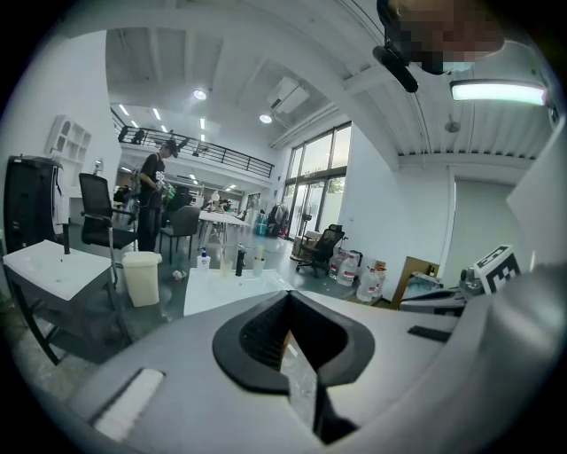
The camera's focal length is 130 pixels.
quick q: the cup at pixel (258, 262) farther from cam than the surface at (275, 254)? Answer yes or no.
=> No.
quick q: the surface at (306, 254) farther from cam than the surface at (314, 172)? Answer yes or no.
=> No.
quick q: the surface at (267, 108) farther from cam than the surface at (349, 153)? Answer yes or no.
=> Yes.
quick q: the surface at (360, 231) farther from cam than the surface at (219, 155)? Answer yes or no.
=> No.
Based on this photo, what's the distance between the surface at (314, 172) and the surface at (349, 153)?
=> 1.56 metres.
What is the true 3D distance from the cup at pixel (258, 262) to the surface at (275, 254)?
=> 2.35 metres.
Roughly how far is the surface at (360, 231) from the surface at (267, 108) in the actual scene?
=> 6.03 metres.
